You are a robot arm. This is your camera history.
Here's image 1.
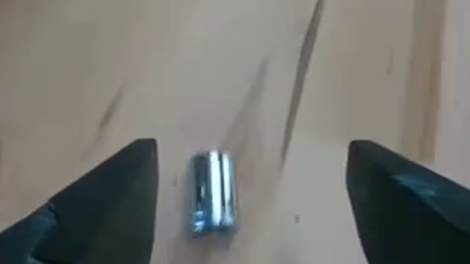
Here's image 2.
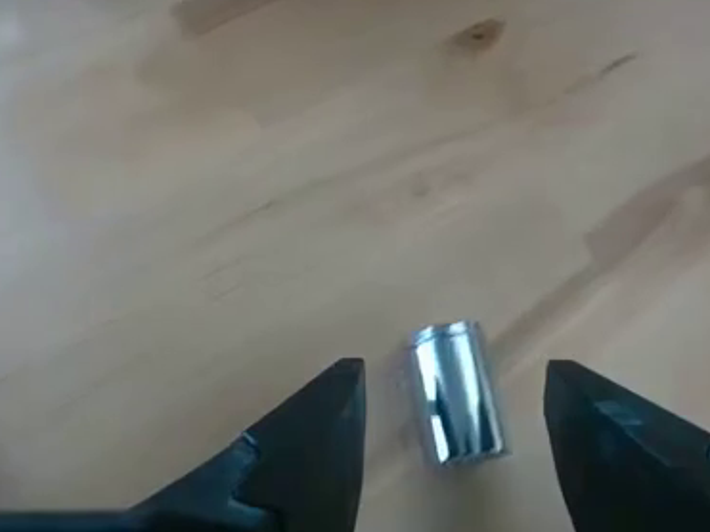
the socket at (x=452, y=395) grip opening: 1.5 centimeters
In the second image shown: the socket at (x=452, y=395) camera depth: 11.7 centimeters
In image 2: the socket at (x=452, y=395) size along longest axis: 2.6 centimeters
